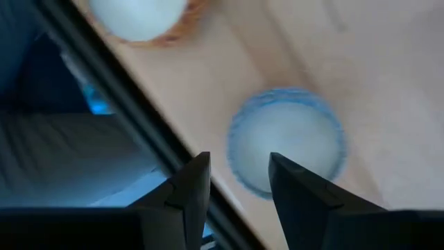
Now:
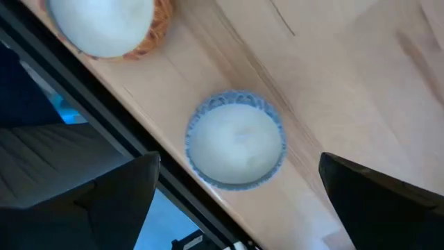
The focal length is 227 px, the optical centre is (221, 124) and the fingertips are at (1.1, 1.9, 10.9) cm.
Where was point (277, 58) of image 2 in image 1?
[320, 54]
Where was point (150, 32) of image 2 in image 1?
[183, 15]
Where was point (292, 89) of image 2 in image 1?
[334, 91]
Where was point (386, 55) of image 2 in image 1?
out of view
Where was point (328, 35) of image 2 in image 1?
[383, 32]
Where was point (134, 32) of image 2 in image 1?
[166, 15]
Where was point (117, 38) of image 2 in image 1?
[146, 21]
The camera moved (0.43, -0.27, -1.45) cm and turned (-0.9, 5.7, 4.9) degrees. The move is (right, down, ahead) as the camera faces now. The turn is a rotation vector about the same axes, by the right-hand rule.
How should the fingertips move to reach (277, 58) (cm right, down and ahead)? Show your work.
In image 1: (320, 54)
Lens distortion: small, but there's too little parallax to triangulate reliably
Estimated depth ≈ 14.9 cm
Right of the camera = (x - centre x) × depth / focal length = (277 - 221) × 14.9 / 227 = 3.7 cm
Down from the camera = (y - centre y) × depth / focal length = (58 - 124) × 14.9 / 227 = -4.3 cm
From the fingertips = (right, down, depth) - fingertips = (3.7, -4.3, 14.9) - (1.1, 1.9, 10.9) = (2.6, -6.2, 4.0) cm
Is that point where the fingertips would close? no
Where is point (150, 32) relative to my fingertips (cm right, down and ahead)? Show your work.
In image 1: (183, 15)
Lens distortion: small
Corrected for the turn = (183, 15) rotated by (0.9, -5.7, -4.9) degrees = (149, 13)
Parallax in y = 13 - 32 = -19 px
Pixels from centre = 13 - 124 = -111 px
Depth = (focal length × move down - pixels from centre × move ahead) / parallax = (227 × (-0.27) - (-111) × (-1.45)) / (-19) = (-61.29 - 160.95) / (-19) = -222.24 / (-19) = 11.7 cm
Right of the camera = (x - centre x) × depth / focal length = (150 - 221) × 11.7 / 227 = -3.7 cm
Down from the camera = (y - centre y) × depth / focal length = (32 - 124) × 11.7 / 227 = -4.7 cm
From the fingertips = (right, down, depth) - fingertips = (-3.7, -4.7, 11.7) - (1.1, 1.9, 10.9) = (-4.8, -6.6, 0.8) cm
Is that point where the fingertips would close? no
